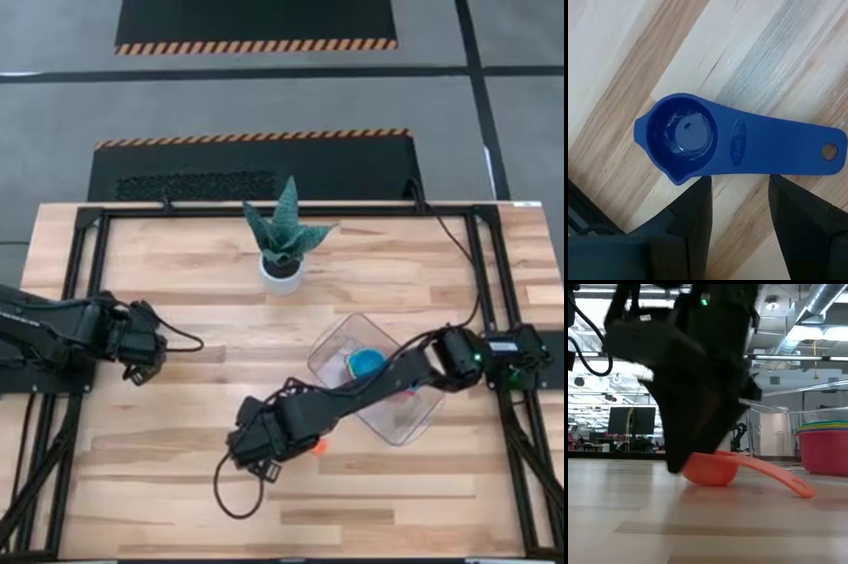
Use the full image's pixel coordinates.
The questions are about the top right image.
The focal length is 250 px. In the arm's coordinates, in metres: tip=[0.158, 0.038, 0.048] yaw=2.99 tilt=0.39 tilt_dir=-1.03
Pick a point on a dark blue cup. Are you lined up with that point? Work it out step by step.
Dark blue cup: at (691, 140)
Where the gripper would land: (752, 170)
Gap right in the image ≈ -0.045 m
Gap up in the image ≈ 0.017 m
Image right, in the arm's axes = (cos(yaw), sin(yaw)) = (cos(2.99), sin(2.99)) = (-0.989, 0.151)
Image up, in the arm's axes = (-sin(yaw), cos(yaw)) = (-0.151, -0.989)
Move = gap right · image right + gap up · image up = -0.045 · (-0.989, 0.151) + 0.017 · (-0.151, -0.989) = (0.042, -0.024) m
Goal = tip + move = (0.158, 0.038) + (0.042, -0.024) = (0.200, 0.014) m
Length of the move = √(0.042² + (-0.024)²) = 0.048 m
Lined up (within 0.02 m)? 0.048 ≥ 0.02, so no
